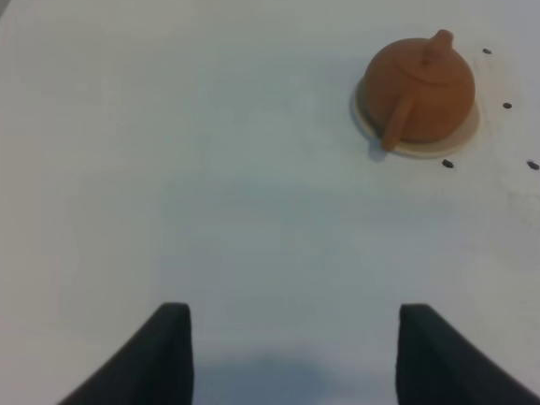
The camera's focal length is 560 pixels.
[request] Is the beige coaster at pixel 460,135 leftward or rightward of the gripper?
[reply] Right, no doubt.
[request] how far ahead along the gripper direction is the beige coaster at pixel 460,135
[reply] 34.7 cm or so.
